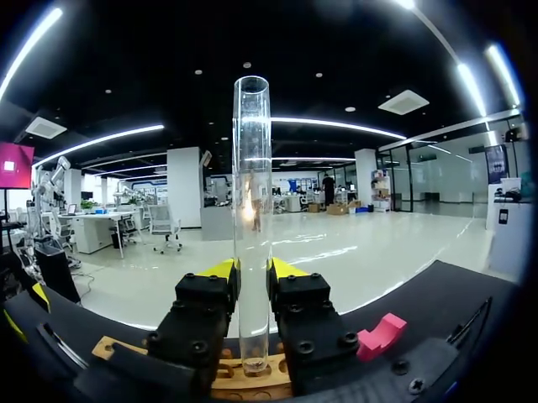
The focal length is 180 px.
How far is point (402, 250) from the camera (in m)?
2.004
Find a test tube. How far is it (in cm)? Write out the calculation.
Position in the image: (250, 164)
Opposite edges: (235, 224), (271, 224)
Apparent size = 271 - 235 = 36 px
True size ≈ 2.0 cm
Depth = focal length * true size / apparent size = 180 * 2.0 / 36 = 10.0 cm
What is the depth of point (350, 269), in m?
1.873
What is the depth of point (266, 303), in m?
0.092
